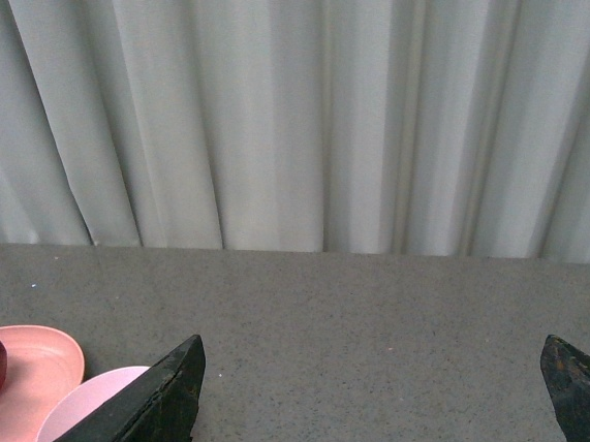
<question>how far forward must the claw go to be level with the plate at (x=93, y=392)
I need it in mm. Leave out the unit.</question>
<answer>189</answer>
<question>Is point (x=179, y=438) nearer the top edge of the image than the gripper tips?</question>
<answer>no</answer>
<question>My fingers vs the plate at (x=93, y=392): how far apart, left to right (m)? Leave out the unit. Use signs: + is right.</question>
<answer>-0.232</answer>
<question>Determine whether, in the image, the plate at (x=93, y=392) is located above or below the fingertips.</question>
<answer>below</answer>
